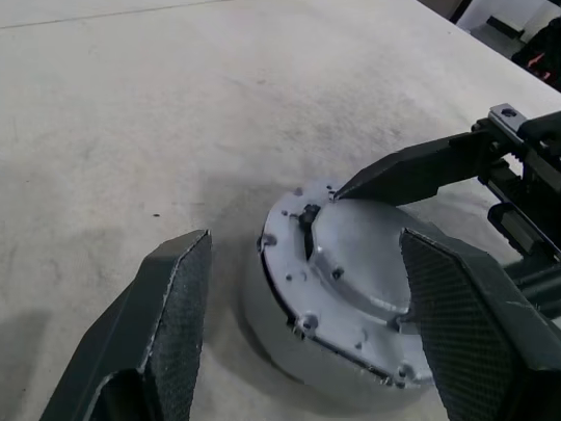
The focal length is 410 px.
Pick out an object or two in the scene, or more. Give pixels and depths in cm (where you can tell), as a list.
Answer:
- silver motor housing (263, 315)
- grey lid (355, 254): 10.9 cm

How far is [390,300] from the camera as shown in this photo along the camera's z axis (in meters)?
0.097

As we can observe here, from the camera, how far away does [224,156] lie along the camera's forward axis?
0.169 metres

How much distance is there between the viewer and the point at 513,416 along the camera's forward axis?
0.061m

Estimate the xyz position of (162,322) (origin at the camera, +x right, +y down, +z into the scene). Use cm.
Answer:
(-1.9, 1.8, 6.5)

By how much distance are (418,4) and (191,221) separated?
40.7 centimetres

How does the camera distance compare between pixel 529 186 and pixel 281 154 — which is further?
pixel 281 154

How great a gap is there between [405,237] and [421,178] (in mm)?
40

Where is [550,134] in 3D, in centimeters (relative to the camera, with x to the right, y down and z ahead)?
(9.1, -2.6, 13.8)

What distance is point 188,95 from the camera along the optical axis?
0.186 m

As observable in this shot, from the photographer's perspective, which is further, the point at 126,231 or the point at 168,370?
the point at 126,231

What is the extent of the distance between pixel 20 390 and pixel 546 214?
0.476 ft

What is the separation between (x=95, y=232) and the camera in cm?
11.9

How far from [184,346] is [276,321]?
0.085ft

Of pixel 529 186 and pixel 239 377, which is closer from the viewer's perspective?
pixel 239 377

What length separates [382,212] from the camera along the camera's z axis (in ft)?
0.439

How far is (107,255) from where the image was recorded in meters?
0.112

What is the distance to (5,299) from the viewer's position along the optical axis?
3.81 inches
